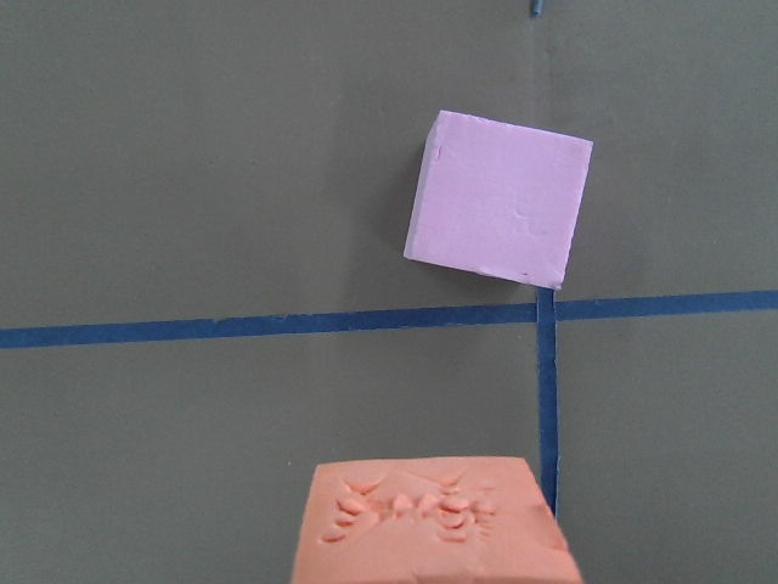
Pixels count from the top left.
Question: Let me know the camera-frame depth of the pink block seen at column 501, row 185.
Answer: 22.2 centimeters

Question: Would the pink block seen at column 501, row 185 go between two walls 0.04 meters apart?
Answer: no

